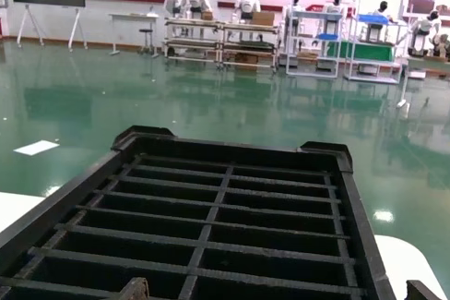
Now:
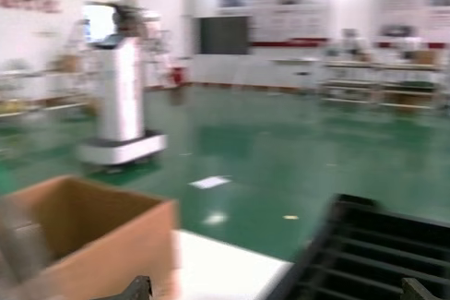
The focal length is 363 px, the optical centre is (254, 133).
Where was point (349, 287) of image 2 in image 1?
[130, 205]
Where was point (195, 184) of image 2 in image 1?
[22, 150]
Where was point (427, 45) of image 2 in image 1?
[264, 7]
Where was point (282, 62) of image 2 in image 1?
[122, 17]
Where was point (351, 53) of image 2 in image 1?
[195, 10]
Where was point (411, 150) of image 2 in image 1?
[251, 105]
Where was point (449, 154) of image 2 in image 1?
[282, 107]
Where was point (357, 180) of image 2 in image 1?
[200, 135]
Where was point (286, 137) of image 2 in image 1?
[129, 96]
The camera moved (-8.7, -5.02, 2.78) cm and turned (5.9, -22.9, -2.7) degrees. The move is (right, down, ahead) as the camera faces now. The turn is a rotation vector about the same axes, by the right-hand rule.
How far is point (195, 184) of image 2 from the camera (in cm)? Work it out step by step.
In image 1: (22, 150)
Lens distortion: small
With the camera's turn undone = (22, 150) rotated by (-5.9, 22.9, 2.7) degrees = (190, 177)
Shift in y = 177 - 184 = -7 px, too small to triangulate
Depth by eye ≈ 300.9 cm
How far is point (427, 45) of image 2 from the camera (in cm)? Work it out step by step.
In image 1: (264, 7)
Lens distortion: small
With the camera's turn undone = (264, 7) rotated by (-5.9, 22.9, 2.7) degrees = (422, 42)
Shift in x = 422 - 427 = -5 px, too small to triangulate
Depth by eye ≈ 650.4 cm
